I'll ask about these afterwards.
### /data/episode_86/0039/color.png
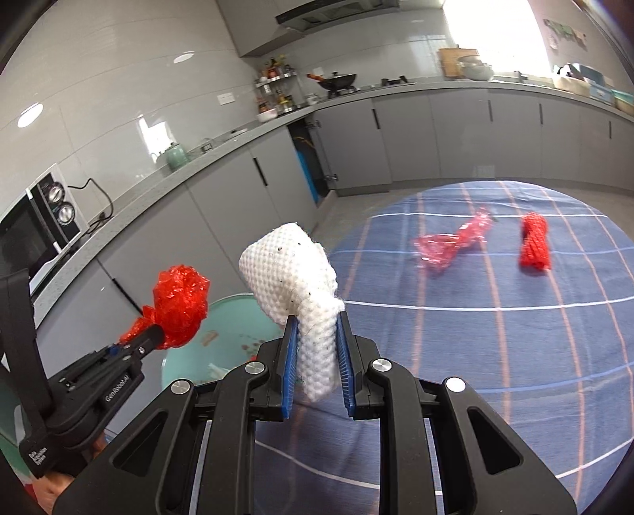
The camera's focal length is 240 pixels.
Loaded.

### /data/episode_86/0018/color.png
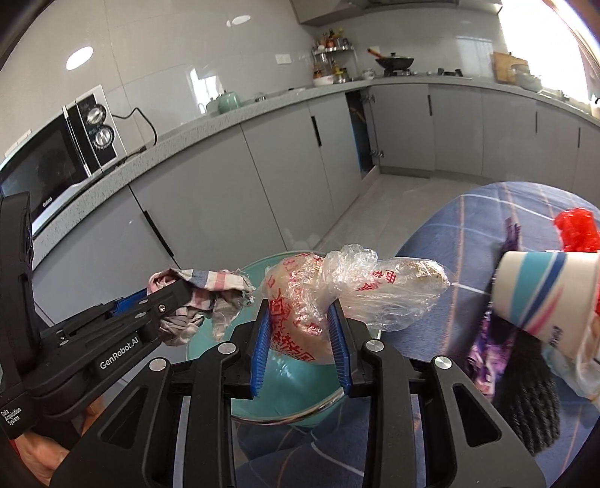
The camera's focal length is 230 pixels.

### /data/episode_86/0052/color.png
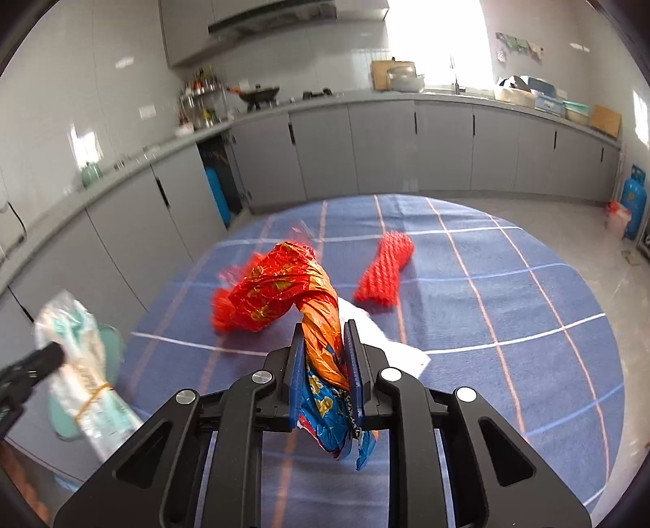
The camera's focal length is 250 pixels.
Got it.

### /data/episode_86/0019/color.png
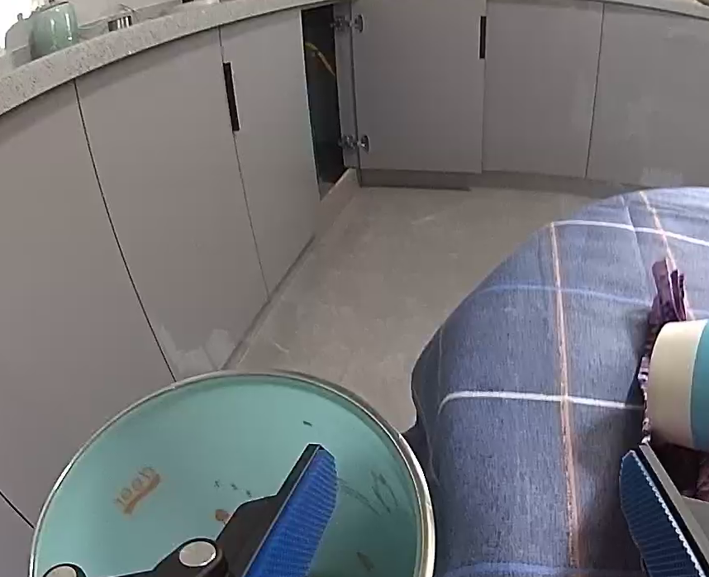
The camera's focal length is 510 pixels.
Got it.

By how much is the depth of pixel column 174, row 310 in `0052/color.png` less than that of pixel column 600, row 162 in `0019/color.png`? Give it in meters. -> 1.346
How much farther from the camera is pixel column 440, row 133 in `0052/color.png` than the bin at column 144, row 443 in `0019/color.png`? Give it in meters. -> 1.059
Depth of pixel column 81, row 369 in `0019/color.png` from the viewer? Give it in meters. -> 0.683
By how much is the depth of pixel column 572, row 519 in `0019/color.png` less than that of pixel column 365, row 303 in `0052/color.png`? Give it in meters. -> 0.079
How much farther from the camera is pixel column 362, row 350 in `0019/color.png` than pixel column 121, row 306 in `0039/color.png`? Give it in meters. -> 0.679
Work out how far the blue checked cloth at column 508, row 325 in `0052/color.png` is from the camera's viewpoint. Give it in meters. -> 0.190
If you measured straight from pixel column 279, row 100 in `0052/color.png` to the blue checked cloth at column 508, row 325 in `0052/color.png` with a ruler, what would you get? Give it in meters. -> 2.254
